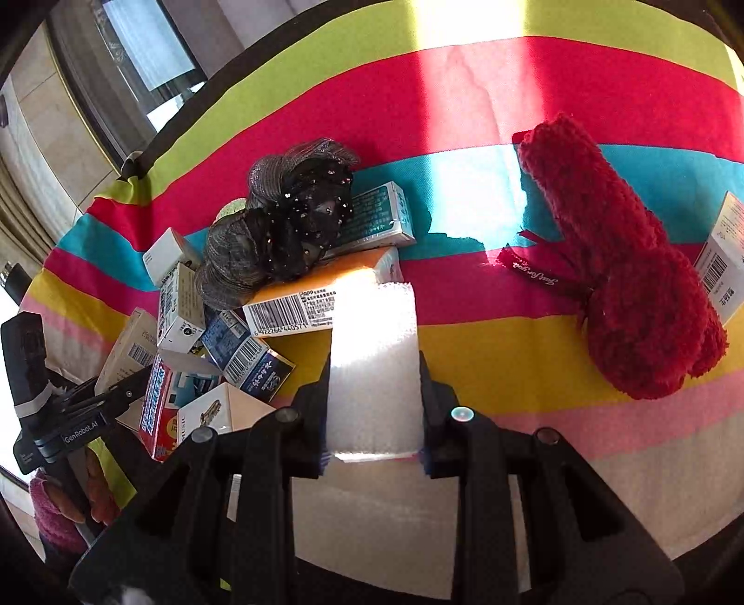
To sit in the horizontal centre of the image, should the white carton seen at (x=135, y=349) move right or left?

right

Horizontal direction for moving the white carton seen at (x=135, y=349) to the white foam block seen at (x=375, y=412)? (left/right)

right

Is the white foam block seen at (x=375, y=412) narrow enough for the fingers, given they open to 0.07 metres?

Yes.

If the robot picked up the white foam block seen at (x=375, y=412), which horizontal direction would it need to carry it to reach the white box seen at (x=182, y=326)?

left

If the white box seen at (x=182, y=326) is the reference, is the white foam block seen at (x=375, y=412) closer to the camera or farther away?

closer

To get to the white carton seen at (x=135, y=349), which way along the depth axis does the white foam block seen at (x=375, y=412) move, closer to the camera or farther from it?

farther

